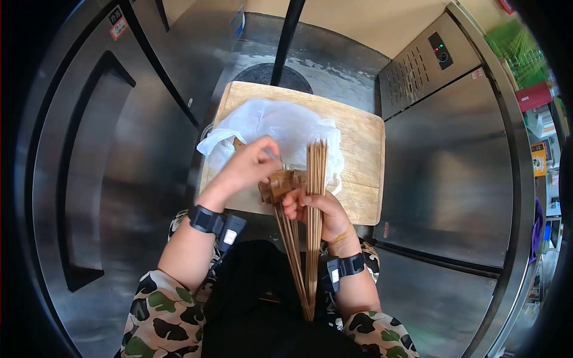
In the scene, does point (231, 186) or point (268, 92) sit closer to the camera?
point (231, 186)

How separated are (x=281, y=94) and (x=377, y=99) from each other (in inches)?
31.67

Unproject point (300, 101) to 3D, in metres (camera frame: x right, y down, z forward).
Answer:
(0.018, -0.222, 0.463)

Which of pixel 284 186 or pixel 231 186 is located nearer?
pixel 231 186

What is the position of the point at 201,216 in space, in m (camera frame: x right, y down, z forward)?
(-0.135, 0.049, 0.243)

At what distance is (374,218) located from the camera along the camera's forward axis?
487 millimetres

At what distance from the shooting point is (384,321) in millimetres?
232

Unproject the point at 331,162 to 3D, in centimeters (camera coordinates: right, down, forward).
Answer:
(8.1, -4.5, 39.6)

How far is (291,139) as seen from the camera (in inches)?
14.19

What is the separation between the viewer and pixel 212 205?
0.252 metres

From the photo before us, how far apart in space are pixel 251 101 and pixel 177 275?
15.18 inches

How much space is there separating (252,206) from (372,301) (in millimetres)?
334

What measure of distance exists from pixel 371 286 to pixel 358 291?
0.093 feet

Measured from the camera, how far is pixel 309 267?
0.325m

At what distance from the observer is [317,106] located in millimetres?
477

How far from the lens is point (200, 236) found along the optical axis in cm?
24.5

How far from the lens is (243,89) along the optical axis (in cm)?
43.3

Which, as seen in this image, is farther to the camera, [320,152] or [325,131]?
[325,131]

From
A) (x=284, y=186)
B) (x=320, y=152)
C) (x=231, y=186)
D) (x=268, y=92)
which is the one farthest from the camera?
(x=268, y=92)

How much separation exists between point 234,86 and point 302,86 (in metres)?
0.507

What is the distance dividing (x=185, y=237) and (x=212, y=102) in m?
0.572

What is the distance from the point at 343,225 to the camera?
29.9 cm

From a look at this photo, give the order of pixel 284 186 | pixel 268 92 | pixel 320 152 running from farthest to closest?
pixel 268 92, pixel 284 186, pixel 320 152
